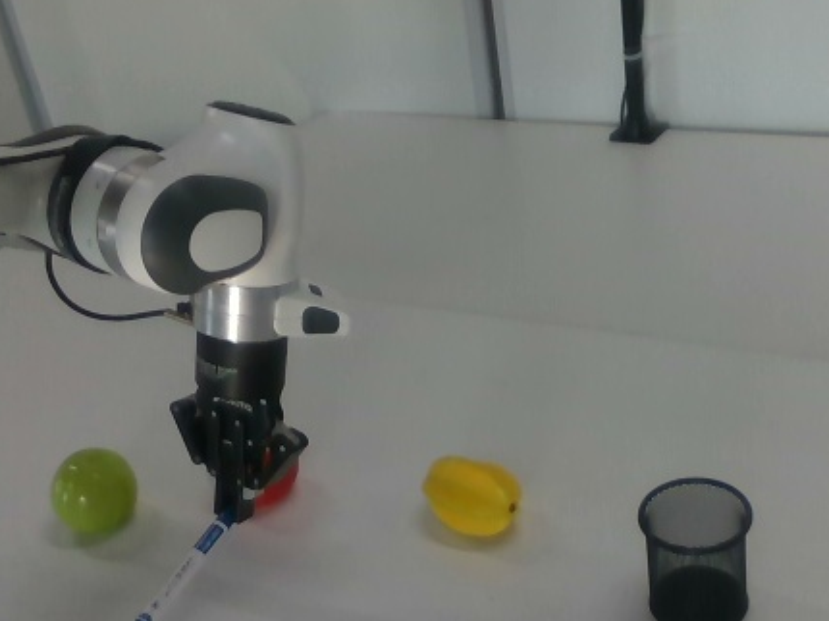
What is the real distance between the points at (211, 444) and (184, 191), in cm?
26.7
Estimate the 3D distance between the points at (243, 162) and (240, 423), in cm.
22.8
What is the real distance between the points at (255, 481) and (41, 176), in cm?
30.6
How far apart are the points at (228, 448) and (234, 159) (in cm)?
27.6
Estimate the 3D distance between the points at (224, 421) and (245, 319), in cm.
11.5
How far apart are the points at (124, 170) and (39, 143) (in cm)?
8.7
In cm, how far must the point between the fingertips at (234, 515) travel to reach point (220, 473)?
4.5
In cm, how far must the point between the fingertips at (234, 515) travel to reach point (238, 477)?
5.0
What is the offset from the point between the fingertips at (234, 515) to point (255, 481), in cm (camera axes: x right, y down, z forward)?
2.7, -3.5, -4.3
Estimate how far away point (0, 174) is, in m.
0.823
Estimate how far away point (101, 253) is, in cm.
85.1
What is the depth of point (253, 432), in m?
0.990
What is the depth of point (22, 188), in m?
0.845
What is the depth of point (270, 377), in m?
0.970
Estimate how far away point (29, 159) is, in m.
0.851
